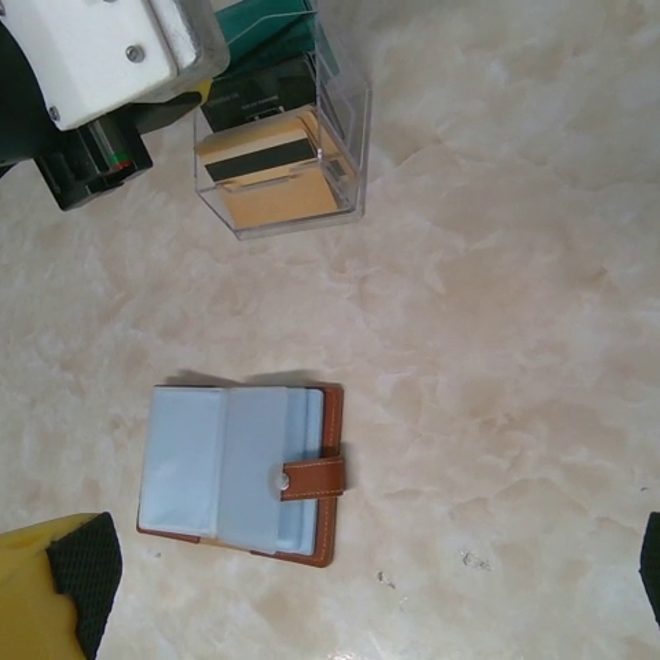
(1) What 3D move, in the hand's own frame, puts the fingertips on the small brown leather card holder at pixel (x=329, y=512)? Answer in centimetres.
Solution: Left by 2.8 cm, then down by 15.3 cm, then forward by 16.7 cm
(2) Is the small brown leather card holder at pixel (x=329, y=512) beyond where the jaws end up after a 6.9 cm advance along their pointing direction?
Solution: Yes
